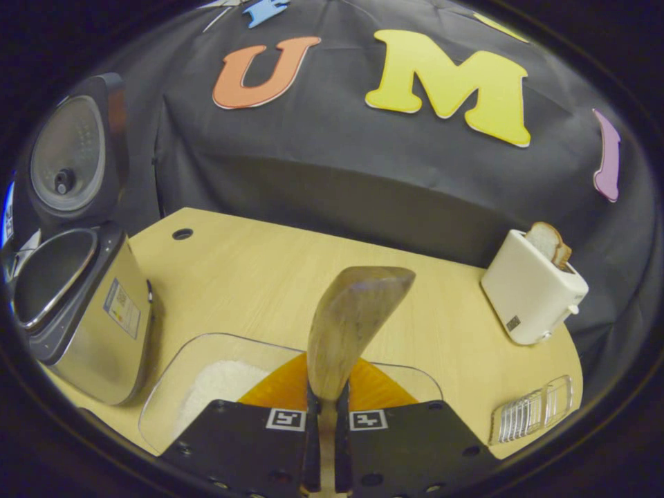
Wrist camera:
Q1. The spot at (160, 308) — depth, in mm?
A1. 271 millimeters.

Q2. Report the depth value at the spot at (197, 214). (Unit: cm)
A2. 59.9 centimeters.

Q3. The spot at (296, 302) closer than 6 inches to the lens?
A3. No.

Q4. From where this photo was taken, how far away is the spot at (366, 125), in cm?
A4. 42.5 centimeters.

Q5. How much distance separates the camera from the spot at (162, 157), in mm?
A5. 631 millimeters.

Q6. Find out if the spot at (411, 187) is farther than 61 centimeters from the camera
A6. No.

